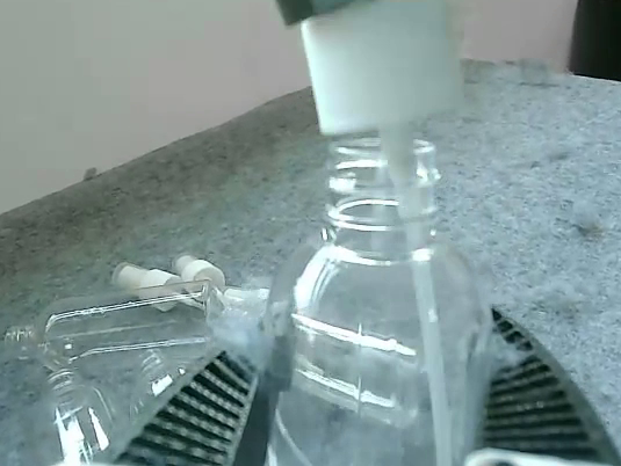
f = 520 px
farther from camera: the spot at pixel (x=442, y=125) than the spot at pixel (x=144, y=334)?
yes
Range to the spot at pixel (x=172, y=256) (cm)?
36.7 cm
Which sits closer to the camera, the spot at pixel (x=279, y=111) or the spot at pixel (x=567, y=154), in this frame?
the spot at pixel (x=567, y=154)
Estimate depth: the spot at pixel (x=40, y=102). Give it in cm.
43.1 cm
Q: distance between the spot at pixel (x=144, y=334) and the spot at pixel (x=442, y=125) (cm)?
34.2 cm
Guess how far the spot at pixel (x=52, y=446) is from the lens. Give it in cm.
24.8 cm
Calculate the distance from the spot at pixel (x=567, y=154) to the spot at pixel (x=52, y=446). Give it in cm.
41.8 cm
